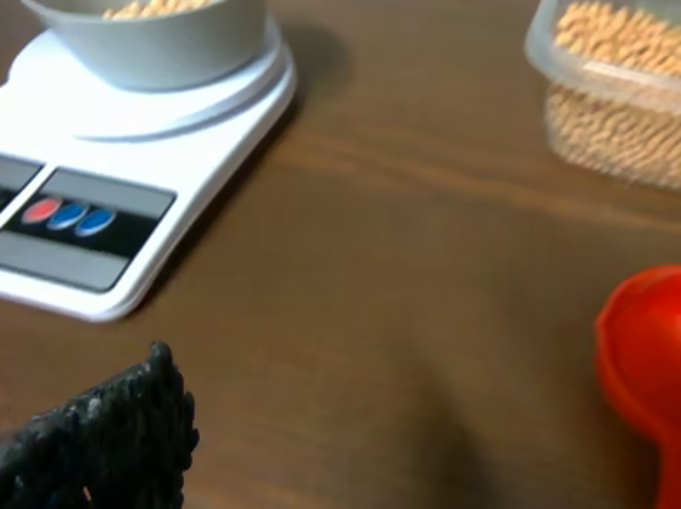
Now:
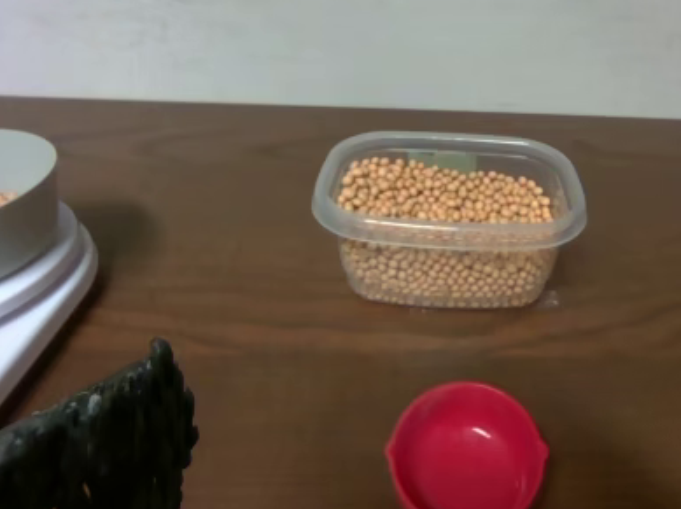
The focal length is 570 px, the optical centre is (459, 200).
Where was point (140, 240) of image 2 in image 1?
[333, 67]
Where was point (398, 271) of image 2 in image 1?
[612, 134]
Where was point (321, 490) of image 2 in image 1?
[509, 348]
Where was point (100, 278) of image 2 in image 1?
[297, 97]
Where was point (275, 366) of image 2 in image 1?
[465, 213]
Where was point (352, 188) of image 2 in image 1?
[569, 32]
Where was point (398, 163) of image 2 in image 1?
[622, 12]
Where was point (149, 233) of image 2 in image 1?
[342, 61]
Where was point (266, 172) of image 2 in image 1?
[459, 14]
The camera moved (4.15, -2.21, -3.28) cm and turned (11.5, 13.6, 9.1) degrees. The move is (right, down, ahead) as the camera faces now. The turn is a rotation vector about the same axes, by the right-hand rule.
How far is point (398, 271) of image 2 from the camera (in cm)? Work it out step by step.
Same point in image 1: (612, 134)
Lens distortion: small
With the camera's turn undone = (612, 134) rotated by (-11.5, -13.6, -9.1) degrees = (470, 237)
Shift in x = 470 - 398 = 72 px
Pixels from centre = 470 - 459 = 11 px
Depth = (focal length · move right - pixels from centre · move ahead) / shift = (570 · 4.15 - 11 · (-3.28)) / 72 = (2365.5 - (-36.08)) / 72 = 2401.58 / 72 = 33.4 cm
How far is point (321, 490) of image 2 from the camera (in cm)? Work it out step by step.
Same point in image 1: (509, 348)
Lens distortion: small
With the camera's turn undone = (509, 348) rotated by (-11.5, -13.6, -9.1) degrees = (406, 480)
Shift in x = 406 - 321 = 85 px
Pixels from centre = 406 - 459 = -53 px
Depth = (focal length · move right - pixels from centre · move ahead) / shift = (570 · 4.15 - (-53) · (-3.28)) / 85 = (2365.5 - 173.84) / 85 = 2191.66 / 85 = 25.8 cm
